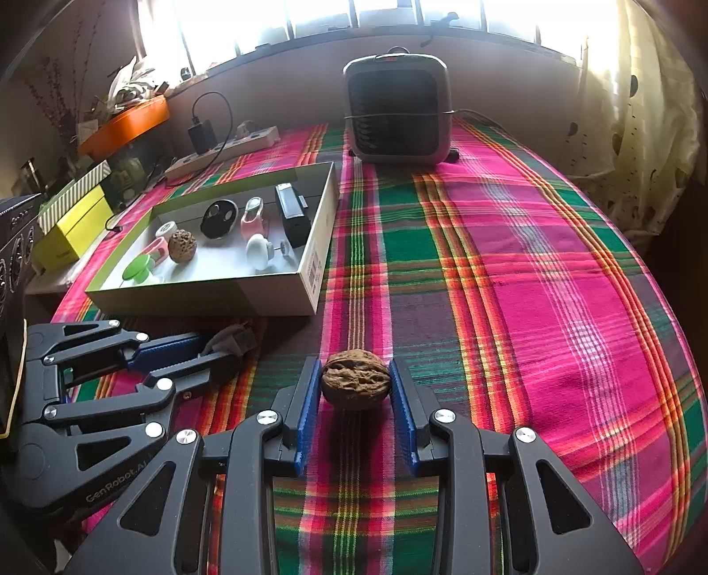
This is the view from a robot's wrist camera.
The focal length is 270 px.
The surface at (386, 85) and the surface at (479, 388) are 28.1 cm apart.
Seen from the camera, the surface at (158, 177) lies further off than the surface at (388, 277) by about 33.9 cm.
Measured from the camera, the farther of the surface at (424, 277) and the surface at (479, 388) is the surface at (424, 277).
